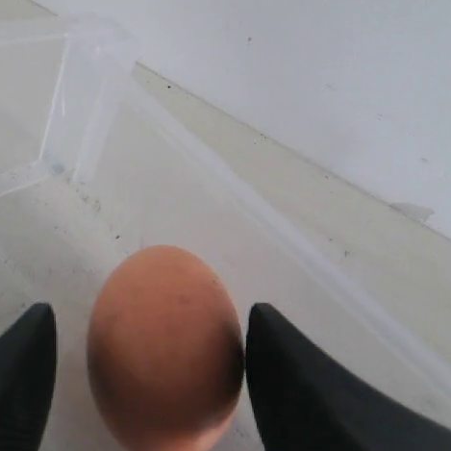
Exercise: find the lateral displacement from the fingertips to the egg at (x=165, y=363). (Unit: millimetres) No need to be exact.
right 2 mm
